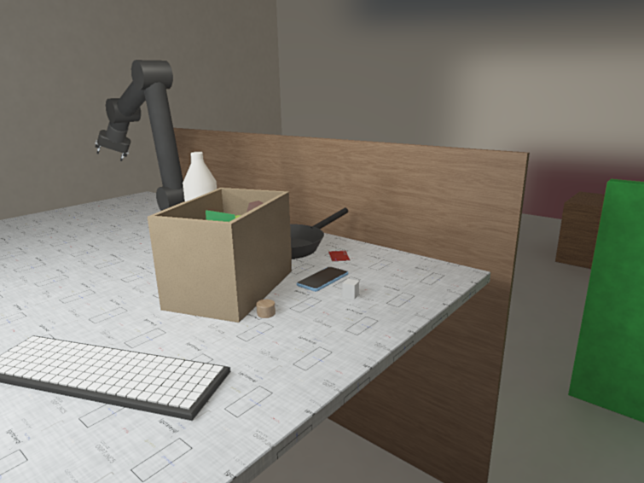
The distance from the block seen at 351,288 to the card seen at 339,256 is 286 millimetres.
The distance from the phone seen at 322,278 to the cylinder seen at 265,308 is 230 millimetres.
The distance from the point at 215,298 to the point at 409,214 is 771 millimetres.
